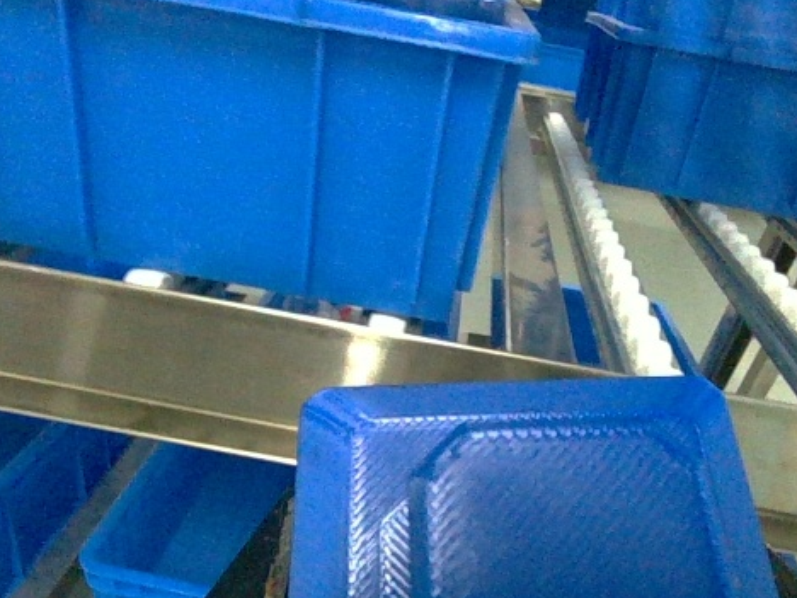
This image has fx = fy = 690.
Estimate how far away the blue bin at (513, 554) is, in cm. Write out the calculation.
Physical size ≈ 4.5 cm
Endpoints: (293, 554), (765, 554)
Apparent size = 765 - 293 = 472 px
Depth = focal length * physical size / apparent size = 690 * 4.5 / 472 = 6.6 cm
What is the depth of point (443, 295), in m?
0.41
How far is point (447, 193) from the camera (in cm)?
37.9
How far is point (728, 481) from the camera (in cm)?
6.8
